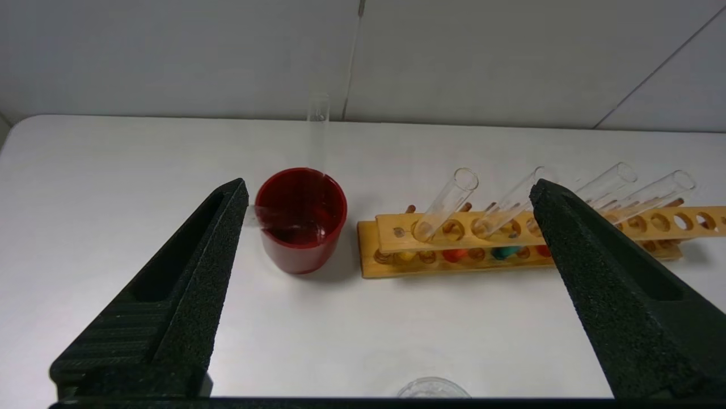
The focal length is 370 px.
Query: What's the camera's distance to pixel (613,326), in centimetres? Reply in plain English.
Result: Looking through the camera, pixel (613,326) is about 8.2 cm away.
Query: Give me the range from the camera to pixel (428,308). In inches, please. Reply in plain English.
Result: The distance between the lens and pixel (428,308) is 15.5 in.
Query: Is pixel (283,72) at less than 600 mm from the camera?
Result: yep
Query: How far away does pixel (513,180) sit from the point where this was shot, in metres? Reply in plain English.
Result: The camera sees pixel (513,180) at a depth of 0.495 m.
